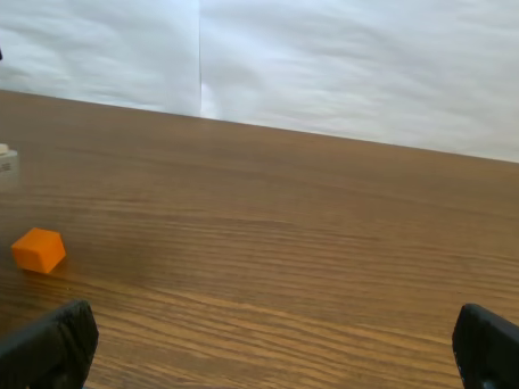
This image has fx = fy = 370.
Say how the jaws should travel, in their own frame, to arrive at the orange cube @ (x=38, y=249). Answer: It's 0.204 m left, 0.107 m down and 0.185 m forward in the gripper's frame.
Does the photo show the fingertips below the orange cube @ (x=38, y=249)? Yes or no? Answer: Yes.
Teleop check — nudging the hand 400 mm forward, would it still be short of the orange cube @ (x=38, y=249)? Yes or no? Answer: no
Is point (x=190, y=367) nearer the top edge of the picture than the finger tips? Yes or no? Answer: No.
